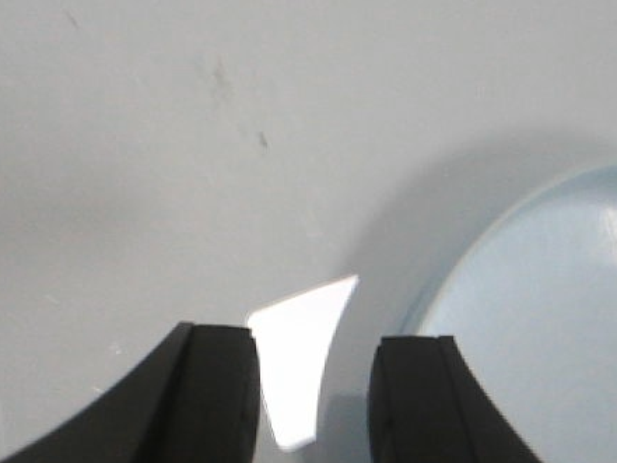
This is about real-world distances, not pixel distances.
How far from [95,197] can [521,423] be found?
15.3 cm

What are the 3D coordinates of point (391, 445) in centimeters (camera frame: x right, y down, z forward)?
(1.0, 2.7, 8.7)

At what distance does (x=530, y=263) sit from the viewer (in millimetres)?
221

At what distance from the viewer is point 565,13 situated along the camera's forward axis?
0.217 meters

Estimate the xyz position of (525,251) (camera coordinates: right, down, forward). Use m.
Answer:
(0.070, 0.006, 0.220)

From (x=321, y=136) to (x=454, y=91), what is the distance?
46 millimetres

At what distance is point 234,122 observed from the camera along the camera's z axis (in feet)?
0.583

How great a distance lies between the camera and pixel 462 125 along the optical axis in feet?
0.677

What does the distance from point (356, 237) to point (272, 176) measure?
31mm

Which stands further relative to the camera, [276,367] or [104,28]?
[276,367]

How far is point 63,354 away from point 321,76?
0.317 ft

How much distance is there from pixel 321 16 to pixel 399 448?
13.0cm

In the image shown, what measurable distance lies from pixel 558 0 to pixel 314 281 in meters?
0.119

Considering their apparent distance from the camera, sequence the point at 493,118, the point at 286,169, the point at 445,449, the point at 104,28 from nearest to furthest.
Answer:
the point at 445,449 < the point at 104,28 < the point at 286,169 < the point at 493,118

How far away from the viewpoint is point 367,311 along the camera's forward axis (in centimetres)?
20.0

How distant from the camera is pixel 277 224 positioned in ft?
0.612

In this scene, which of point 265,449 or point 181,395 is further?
point 265,449

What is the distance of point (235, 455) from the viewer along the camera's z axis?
0.083m

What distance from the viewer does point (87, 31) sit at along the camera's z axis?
0.525 feet

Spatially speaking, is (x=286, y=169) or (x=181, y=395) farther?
(x=286, y=169)

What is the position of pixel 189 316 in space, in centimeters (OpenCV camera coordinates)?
(-3.1, 2.2, 18.0)

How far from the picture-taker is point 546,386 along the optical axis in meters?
0.231

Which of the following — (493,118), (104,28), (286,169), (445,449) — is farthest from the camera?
(493,118)
